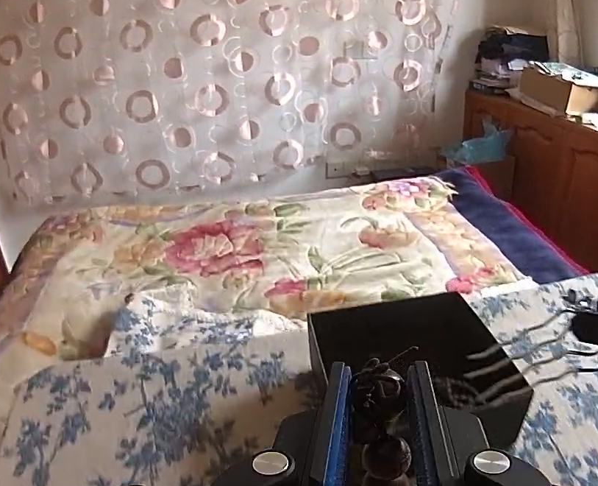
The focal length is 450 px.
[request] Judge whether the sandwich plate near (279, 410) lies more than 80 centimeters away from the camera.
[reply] There isn't a sandwich plate in this view.
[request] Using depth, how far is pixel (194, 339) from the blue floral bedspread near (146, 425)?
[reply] about 50 centimeters
